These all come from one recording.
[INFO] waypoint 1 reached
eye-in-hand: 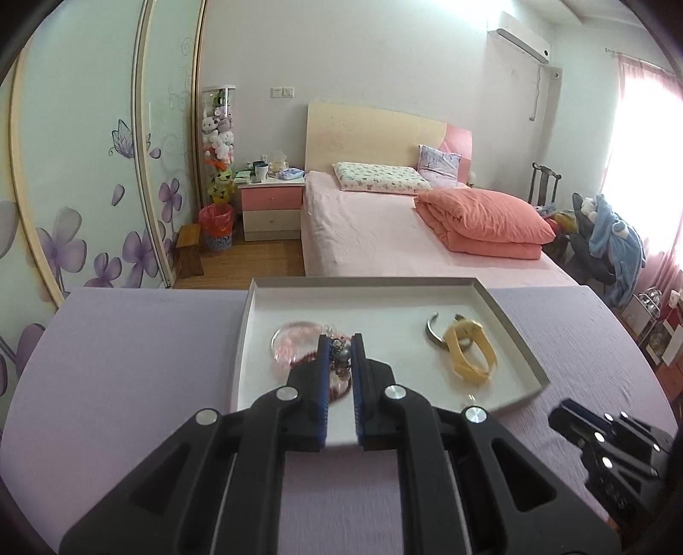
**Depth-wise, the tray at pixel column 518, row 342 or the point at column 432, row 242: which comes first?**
the tray at pixel column 518, row 342

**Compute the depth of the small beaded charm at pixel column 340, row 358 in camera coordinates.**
around 0.123 metres

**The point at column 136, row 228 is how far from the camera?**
around 1.000 metres

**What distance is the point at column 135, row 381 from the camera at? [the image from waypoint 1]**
around 0.203 metres

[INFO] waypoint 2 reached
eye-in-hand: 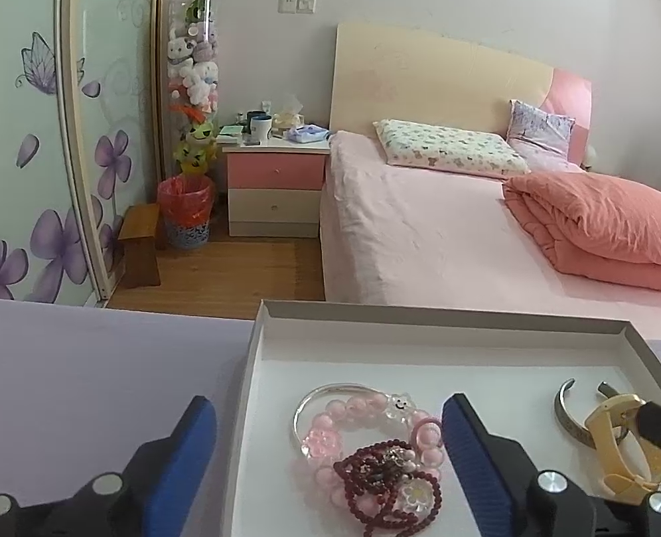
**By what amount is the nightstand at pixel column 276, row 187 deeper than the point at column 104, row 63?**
around 0.571 metres

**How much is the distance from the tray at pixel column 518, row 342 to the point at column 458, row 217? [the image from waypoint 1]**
around 0.933 metres

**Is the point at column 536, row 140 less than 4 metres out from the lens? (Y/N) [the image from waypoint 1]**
Y

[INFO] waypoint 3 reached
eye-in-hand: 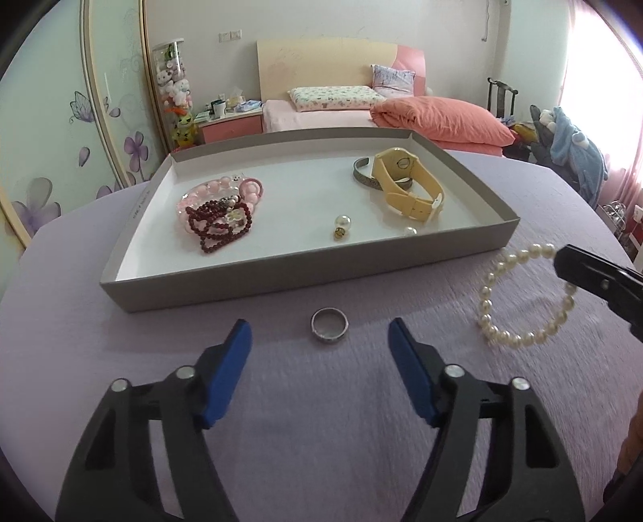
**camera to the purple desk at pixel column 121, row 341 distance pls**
around 0.123 metres

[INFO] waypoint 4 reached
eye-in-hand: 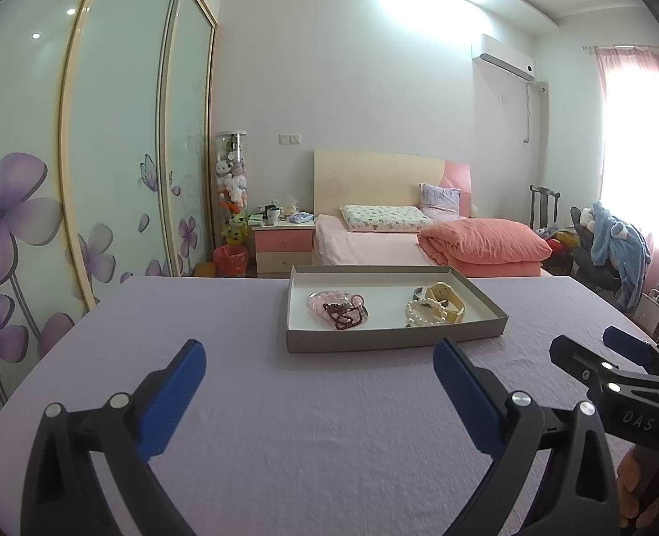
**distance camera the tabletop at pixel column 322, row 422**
around 0.238 metres

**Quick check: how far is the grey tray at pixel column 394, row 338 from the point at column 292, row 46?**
around 2.457 metres

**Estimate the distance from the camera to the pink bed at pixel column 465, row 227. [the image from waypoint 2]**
around 1.219 metres

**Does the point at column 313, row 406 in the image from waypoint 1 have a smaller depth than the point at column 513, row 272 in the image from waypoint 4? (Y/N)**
Y

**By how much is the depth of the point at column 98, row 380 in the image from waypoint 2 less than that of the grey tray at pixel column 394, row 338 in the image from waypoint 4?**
0.094 metres

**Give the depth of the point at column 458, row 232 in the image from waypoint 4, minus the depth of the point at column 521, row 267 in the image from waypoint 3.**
1.160 metres

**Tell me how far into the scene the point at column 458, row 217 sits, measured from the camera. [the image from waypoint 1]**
around 1.076 metres

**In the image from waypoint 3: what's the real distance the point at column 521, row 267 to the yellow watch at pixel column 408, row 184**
around 0.140 metres

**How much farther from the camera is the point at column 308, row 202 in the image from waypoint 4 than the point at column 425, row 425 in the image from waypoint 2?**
2.077 metres

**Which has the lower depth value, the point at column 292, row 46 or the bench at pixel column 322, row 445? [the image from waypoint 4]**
the bench at pixel column 322, row 445

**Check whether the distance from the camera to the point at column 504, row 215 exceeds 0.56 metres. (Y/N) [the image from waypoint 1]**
Y

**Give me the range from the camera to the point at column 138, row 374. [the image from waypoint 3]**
around 0.110 metres

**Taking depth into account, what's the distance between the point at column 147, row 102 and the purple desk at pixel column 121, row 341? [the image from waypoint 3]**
around 2.053 metres

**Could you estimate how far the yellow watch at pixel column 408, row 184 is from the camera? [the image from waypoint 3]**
around 0.232 metres

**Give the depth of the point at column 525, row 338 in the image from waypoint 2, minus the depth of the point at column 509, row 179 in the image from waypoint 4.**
-2.147 metres

